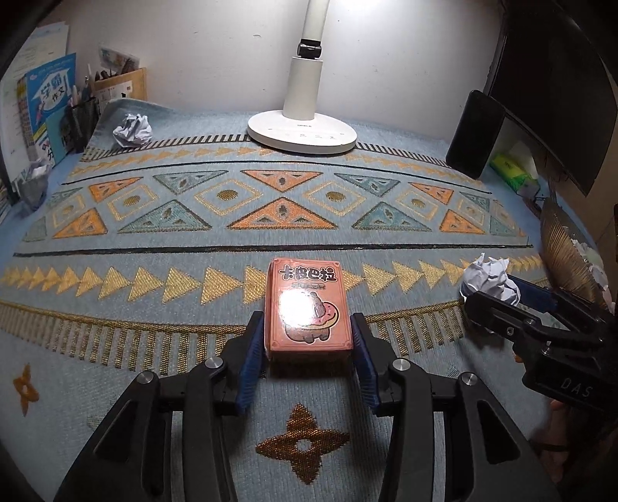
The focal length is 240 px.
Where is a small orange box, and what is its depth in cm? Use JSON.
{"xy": [305, 317], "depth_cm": 11.0}
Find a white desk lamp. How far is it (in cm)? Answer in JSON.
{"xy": [294, 128], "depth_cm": 28.2}
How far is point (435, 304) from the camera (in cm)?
15.0
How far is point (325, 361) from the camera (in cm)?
11.6
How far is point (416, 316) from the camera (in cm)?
14.2
